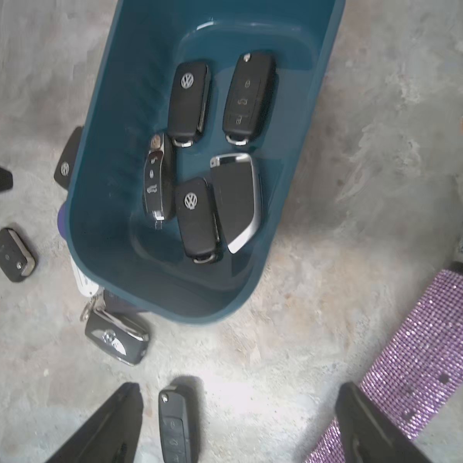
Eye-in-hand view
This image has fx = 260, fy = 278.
Operator: Distance, please: fingertips to the glittery purple microphone at pixel (437,348). [millimetres] Tell me briefly.
Robot: Approximately 128 mm.
